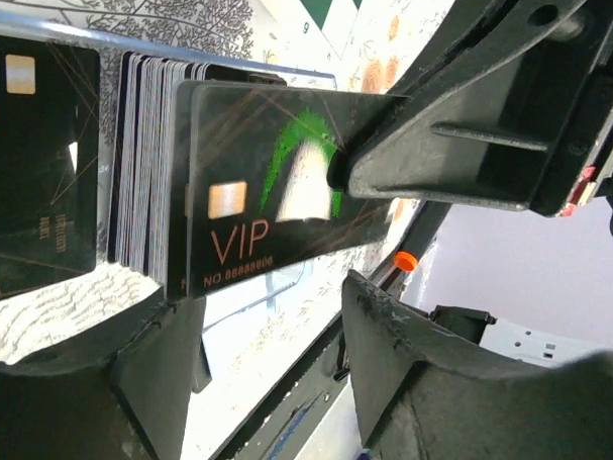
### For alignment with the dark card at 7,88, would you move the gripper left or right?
left

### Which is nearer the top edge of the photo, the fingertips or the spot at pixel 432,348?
the fingertips

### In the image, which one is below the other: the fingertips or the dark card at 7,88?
the fingertips

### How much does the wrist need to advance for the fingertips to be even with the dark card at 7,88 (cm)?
3.3

